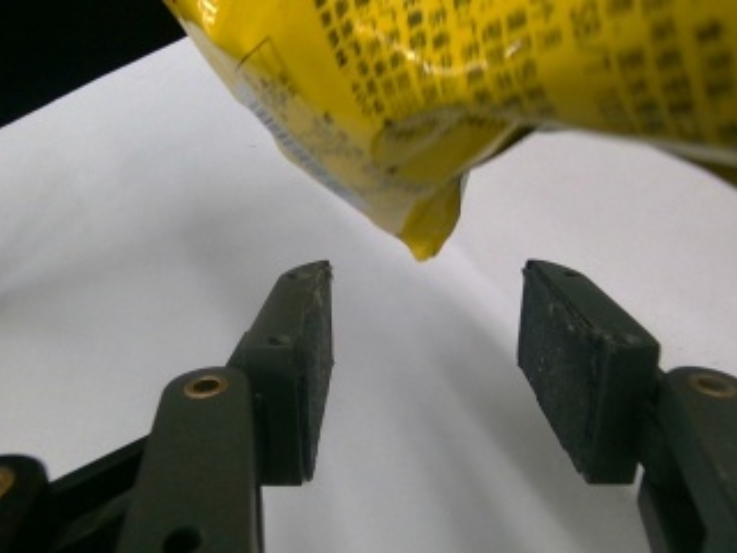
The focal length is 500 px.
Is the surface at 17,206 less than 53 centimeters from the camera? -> yes
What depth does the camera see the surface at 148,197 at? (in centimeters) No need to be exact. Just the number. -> 28
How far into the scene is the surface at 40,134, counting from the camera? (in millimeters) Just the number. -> 356
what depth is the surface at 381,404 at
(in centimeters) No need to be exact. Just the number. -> 17
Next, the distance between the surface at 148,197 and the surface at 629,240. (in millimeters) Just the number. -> 238
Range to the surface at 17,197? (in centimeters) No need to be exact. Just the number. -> 31
